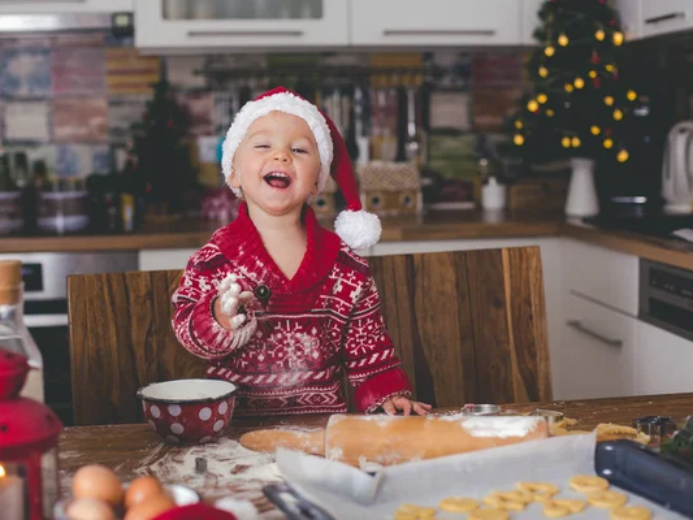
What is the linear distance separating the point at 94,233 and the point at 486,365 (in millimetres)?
1439

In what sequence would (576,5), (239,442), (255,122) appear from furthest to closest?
(576,5) → (255,122) → (239,442)

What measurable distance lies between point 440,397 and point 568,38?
1.53m

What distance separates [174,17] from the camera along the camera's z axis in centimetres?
280

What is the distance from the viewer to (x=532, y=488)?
2.89ft

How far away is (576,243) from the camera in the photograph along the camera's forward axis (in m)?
2.63

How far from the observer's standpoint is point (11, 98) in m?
3.10

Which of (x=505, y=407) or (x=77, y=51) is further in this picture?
(x=77, y=51)

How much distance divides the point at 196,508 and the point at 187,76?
8.67 ft

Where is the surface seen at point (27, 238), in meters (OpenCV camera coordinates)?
(-0.85, -0.06, 2.54)

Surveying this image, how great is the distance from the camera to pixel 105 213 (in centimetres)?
276

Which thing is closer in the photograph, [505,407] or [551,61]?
[505,407]

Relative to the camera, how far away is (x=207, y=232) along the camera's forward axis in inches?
102

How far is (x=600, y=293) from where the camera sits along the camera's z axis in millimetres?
2500

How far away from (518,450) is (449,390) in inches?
25.5

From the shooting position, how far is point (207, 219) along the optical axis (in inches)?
118

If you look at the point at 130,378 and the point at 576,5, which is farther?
the point at 576,5

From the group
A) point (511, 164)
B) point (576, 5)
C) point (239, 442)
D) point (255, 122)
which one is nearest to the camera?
point (239, 442)

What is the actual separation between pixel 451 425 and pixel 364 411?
0.41m

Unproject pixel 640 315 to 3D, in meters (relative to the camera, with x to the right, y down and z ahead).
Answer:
(0.70, 0.13, 2.29)

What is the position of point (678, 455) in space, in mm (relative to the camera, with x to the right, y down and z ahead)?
(306, 181, 886)

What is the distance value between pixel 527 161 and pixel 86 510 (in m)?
2.73

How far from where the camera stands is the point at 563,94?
2.75 meters
